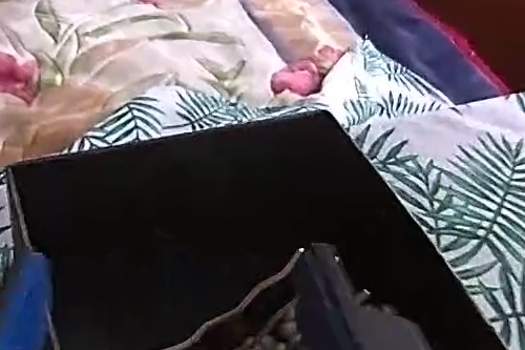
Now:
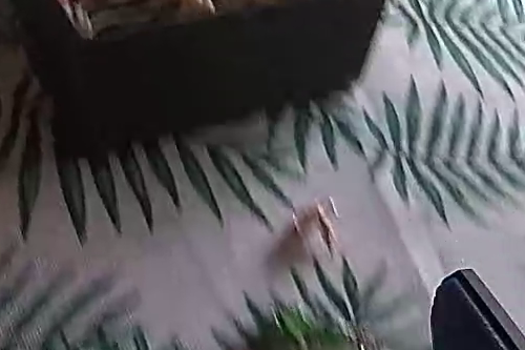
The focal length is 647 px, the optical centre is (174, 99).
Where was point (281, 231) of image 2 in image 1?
out of view
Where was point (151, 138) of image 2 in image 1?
out of view
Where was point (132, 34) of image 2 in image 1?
out of view
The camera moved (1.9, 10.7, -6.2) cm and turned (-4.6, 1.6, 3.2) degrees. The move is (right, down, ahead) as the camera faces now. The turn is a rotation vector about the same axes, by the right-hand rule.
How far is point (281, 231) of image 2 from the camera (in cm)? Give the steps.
Same point in image 1: out of view, so can't triangulate
Depth ≈ 21.2 cm
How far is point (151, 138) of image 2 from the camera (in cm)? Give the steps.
Same point in image 1: out of view, so can't triangulate
Depth ≈ 23.5 cm
